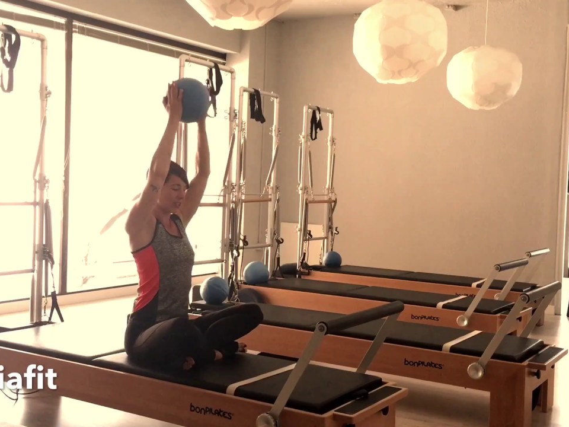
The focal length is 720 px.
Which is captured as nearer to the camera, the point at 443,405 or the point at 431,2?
the point at 443,405

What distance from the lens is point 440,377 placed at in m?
3.37

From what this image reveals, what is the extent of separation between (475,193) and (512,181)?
38cm

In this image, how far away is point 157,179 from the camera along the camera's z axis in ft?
8.76

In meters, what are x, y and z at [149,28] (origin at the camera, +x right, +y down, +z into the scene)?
(-1.25, -1.71, 6.59)

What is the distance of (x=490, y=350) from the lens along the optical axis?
10.5 ft

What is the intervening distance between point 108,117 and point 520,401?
458 cm

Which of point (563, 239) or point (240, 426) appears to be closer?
point (240, 426)

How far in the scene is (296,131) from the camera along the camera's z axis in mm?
8132

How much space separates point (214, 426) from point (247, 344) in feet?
4.33

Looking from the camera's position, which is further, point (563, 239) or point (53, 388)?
point (563, 239)

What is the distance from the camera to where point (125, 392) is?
280 centimetres

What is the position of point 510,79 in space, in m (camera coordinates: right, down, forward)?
(1.33, -0.79, 4.28)

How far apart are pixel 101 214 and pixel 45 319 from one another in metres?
1.72

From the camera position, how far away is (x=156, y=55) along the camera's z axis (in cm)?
700

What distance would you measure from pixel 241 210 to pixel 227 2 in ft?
8.69

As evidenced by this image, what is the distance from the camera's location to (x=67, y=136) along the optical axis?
6.06 meters

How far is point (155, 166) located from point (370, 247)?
208 inches

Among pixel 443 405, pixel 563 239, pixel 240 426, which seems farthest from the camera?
pixel 563 239

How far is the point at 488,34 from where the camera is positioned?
7121 mm

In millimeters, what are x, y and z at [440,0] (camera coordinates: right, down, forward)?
(1515, -2069, 7025)

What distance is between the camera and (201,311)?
14.0 ft

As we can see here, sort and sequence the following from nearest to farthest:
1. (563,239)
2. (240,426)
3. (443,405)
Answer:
1. (240,426)
2. (443,405)
3. (563,239)
